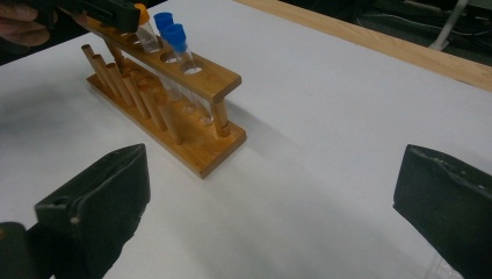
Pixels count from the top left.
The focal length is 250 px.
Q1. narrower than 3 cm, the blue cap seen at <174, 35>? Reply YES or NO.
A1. YES

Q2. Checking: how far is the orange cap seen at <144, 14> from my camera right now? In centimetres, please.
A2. 22.6 cm

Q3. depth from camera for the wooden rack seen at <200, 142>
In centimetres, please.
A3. 26.4 cm

